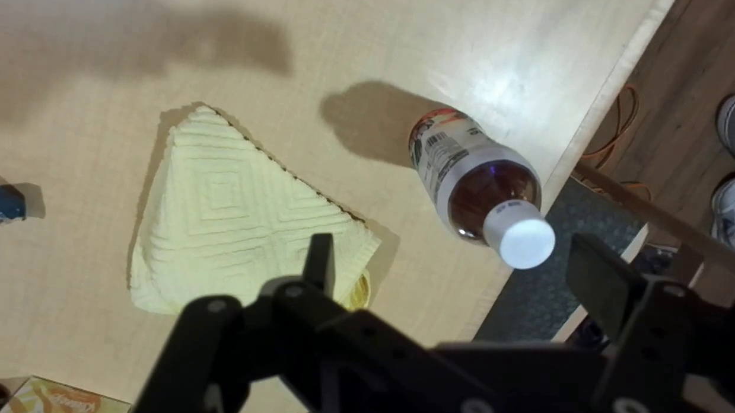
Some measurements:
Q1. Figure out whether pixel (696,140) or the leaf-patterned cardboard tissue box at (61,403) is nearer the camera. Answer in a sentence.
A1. Of the two, the leaf-patterned cardboard tissue box at (61,403) and pixel (696,140), the one nearest the camera is the leaf-patterned cardboard tissue box at (61,403).

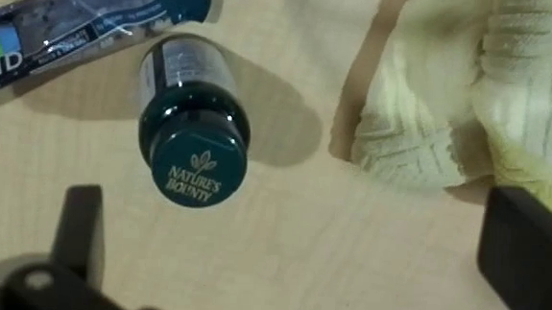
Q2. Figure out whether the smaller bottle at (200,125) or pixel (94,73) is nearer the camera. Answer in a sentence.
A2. Of the two, pixel (94,73) and the smaller bottle at (200,125), the one nearest the camera is the smaller bottle at (200,125).

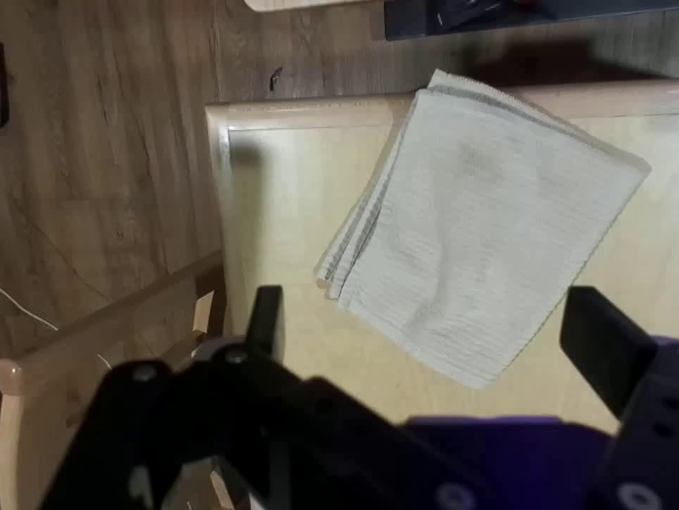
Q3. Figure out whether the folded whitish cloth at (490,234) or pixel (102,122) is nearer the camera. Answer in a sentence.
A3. Of the two, pixel (102,122) and the folded whitish cloth at (490,234), the one nearest the camera is the folded whitish cloth at (490,234).

